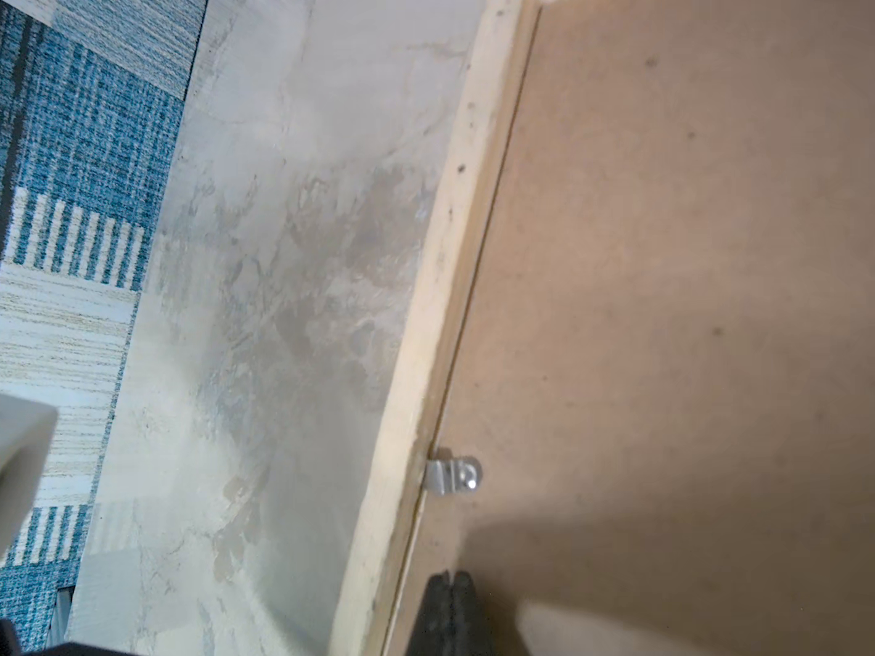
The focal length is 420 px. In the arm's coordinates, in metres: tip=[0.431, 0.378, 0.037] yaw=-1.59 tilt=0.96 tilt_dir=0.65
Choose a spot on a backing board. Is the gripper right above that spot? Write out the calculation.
Backing board: pixel (759, 320)
Spot straight below the gripper: (482, 589)
Error right in the picture ≈ 0.065 m
Error up in the picture ≈ 0.050 m
Picture right, in the arm's axes = (cos(yaw), sin(yaw)) = (cos(-1.59), sin(-1.59)) = (-0.019, -1.000)
Picture up, in the arm's axes = (-sin(yaw), cos(yaw)) = (1.000, -0.019)
Move = error right * picture right + error up * picture up = 0.065 * (-0.019, -1.000) + 0.050 * (1.000, -0.019) = (0.049, -0.066) m
Goal = tip + move = (0.431, 0.378) + (0.049, -0.066) = (0.480, 0.312) m
Distance to move = sqrt(0.049^2 + (-0.066)^2) = 0.082 m
Lined up (within 0.02 m)? 0.082 >= 0.02, so no
